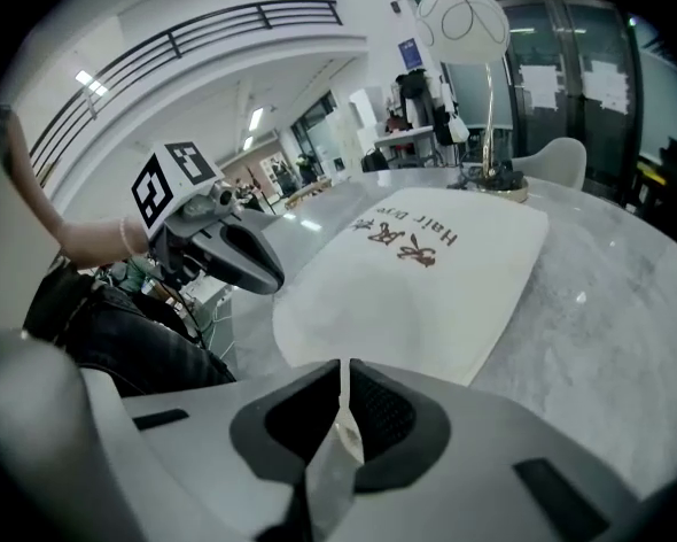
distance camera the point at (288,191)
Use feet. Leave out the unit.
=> 15.2
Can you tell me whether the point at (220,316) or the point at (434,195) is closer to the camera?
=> point at (434,195)
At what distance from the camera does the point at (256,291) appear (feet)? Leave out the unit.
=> 0.6
